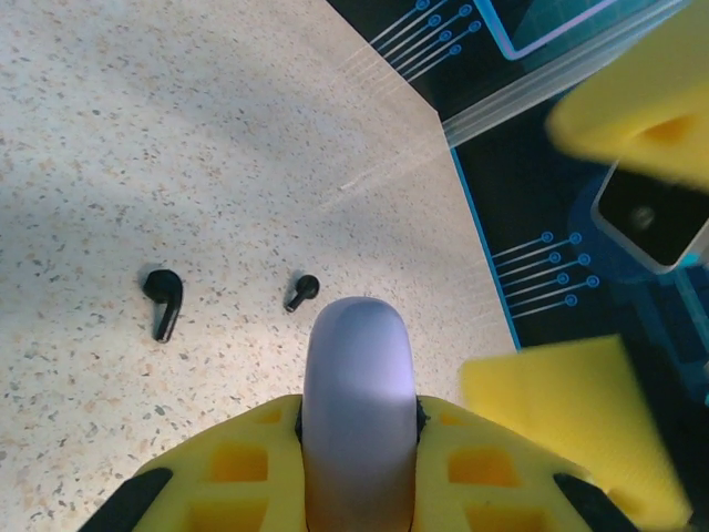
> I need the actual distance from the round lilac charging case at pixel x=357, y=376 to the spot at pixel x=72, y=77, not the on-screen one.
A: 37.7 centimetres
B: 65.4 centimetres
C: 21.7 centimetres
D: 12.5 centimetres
C
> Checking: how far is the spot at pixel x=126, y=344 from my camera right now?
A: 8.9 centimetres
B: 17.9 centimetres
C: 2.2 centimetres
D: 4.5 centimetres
B
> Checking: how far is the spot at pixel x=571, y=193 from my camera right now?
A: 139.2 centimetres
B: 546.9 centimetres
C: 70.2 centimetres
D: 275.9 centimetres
C
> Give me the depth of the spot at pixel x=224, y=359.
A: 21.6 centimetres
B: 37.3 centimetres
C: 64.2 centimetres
A
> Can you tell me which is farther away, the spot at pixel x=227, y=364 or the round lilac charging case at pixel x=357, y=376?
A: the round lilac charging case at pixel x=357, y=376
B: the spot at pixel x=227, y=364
B
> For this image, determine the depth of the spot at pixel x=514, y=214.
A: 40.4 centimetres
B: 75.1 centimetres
B
